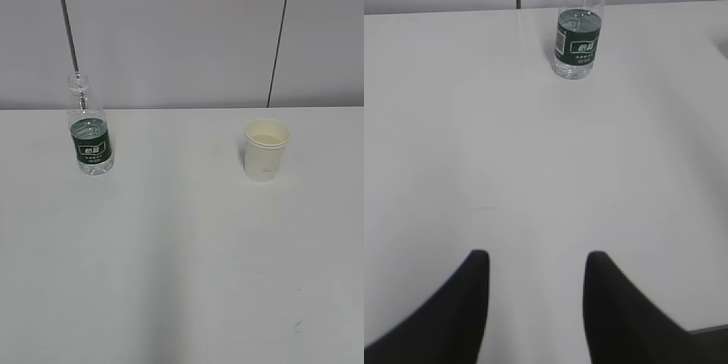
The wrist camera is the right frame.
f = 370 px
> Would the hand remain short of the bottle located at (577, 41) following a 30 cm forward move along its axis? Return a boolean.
true
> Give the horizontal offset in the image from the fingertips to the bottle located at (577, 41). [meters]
right by 0.054 m
